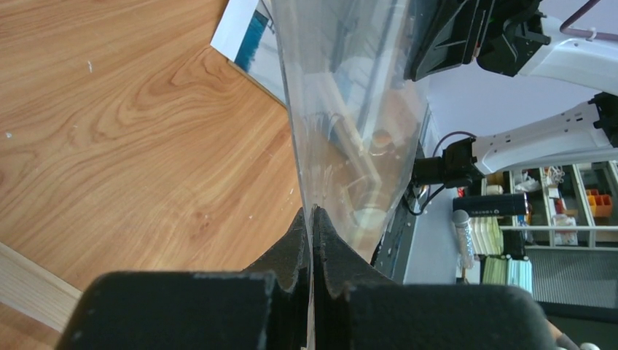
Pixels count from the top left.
Question: How much larger is the depth of the spot at column 518, row 20 than that of the spot at column 127, row 219? (Unit: metres)
Answer: 0.148 meters

Question: How much larger is the depth of the spot at column 588, row 264 than that of the spot at column 26, row 38? (Unit: metres)
Answer: 3.421 meters

Question: How much larger is the depth of the spot at column 531, row 108 than that of the spot at column 159, row 22? (Unit: metres)
Answer: 0.593 meters

Question: Give me the range from the camera to the spot at column 515, row 211. (Unit: metres)
Answer: 0.933 meters

Question: How long would a straight line from the spot at column 588, row 264 to the spot at column 26, row 38 be? (Unit: metres)
Answer: 4.895 meters

